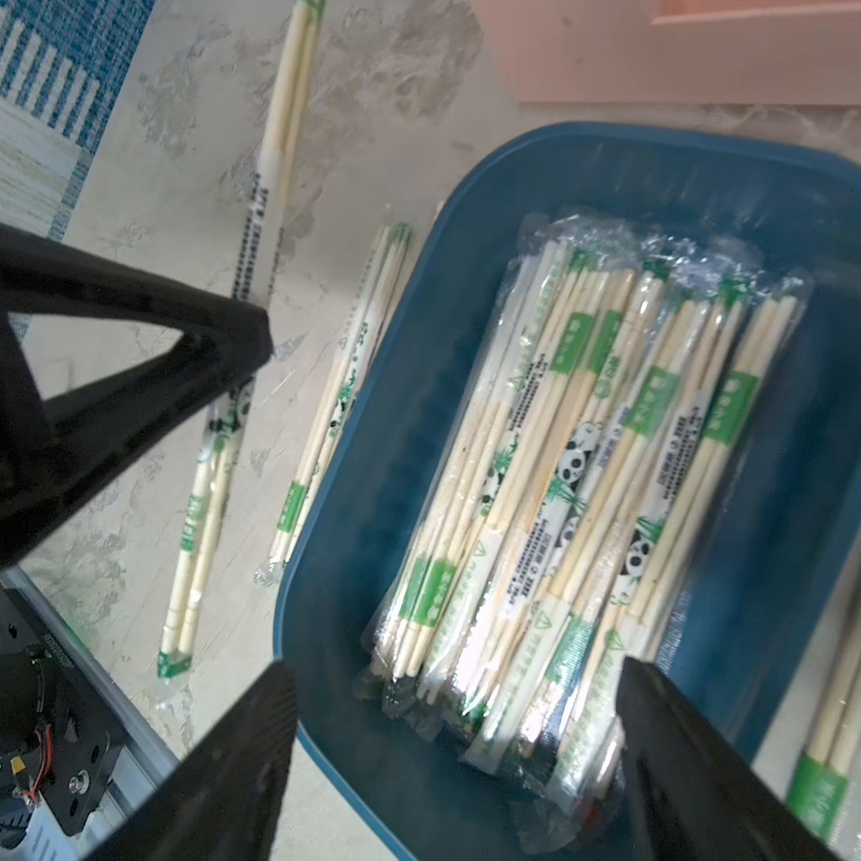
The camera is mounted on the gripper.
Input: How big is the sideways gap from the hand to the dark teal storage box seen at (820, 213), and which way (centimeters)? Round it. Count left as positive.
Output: -11
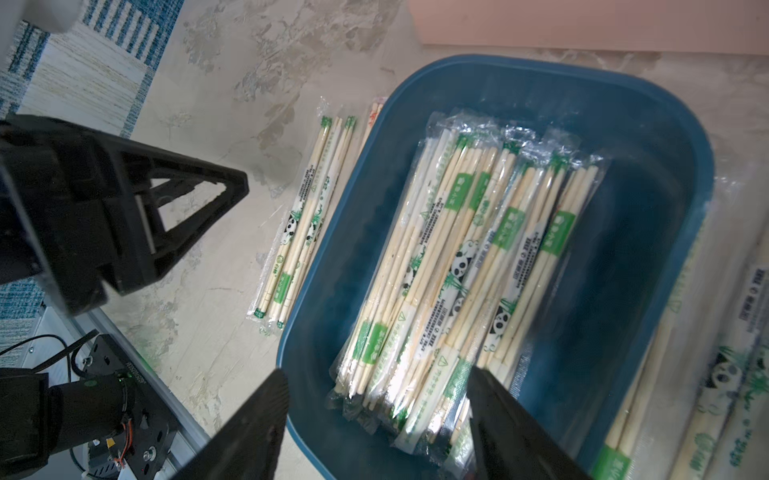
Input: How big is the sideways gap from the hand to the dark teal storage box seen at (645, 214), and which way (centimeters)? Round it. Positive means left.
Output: -14
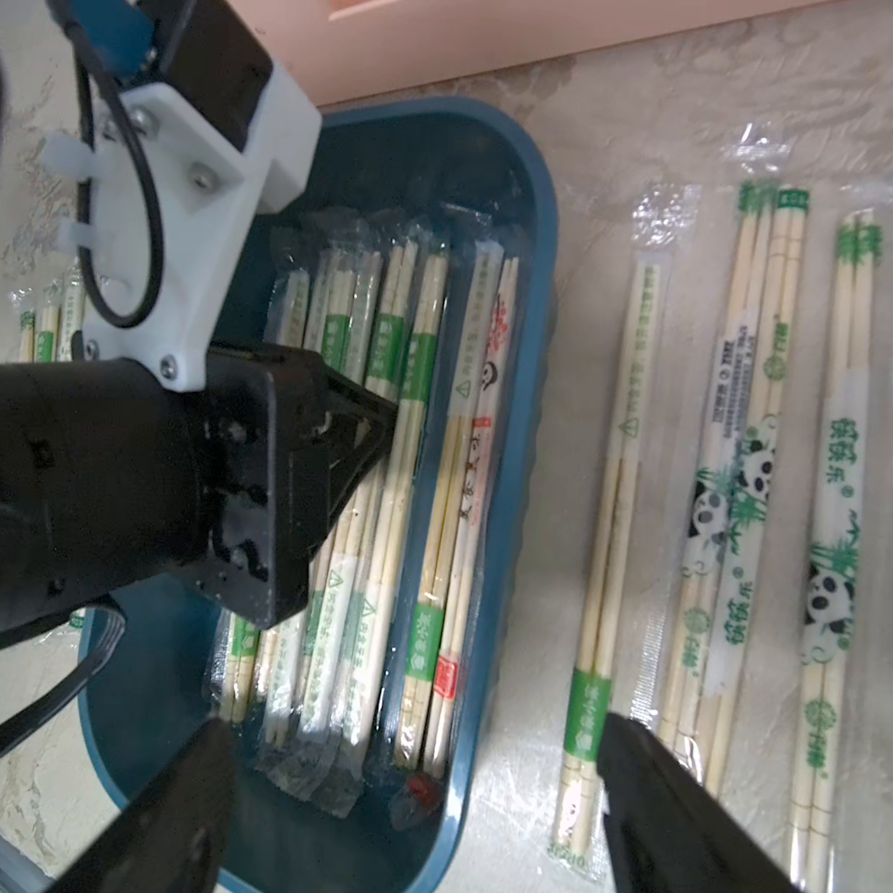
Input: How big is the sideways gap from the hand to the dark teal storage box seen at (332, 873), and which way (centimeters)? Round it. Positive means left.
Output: 3
